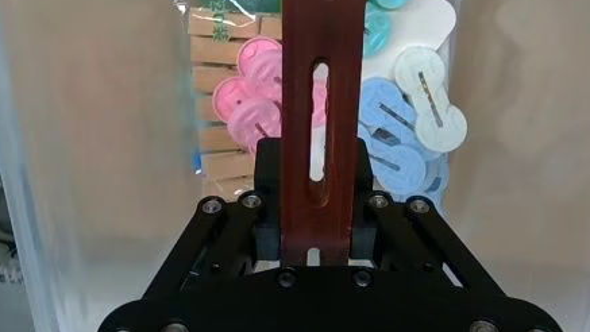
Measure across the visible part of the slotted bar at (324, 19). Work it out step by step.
Physical size ≈ 1.9 cm
Opposite edges: (283, 18), (362, 20)
Size in pixels = √((362 − 283)² + (20 − 18)²) = 79 px
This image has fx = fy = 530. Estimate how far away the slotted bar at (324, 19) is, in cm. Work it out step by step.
Depth = focal length × physical size ÷ size in pixels = 530 × 1.9 ÷ 79 = 12.7 cm
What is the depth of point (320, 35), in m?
0.131
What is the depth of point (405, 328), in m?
0.110
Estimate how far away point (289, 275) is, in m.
0.124
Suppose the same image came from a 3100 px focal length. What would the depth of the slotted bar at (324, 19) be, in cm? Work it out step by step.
Depth = focal length × physical size ÷ size in pixels = 3100 × 1.9 ÷ 79 = 74.6 cm
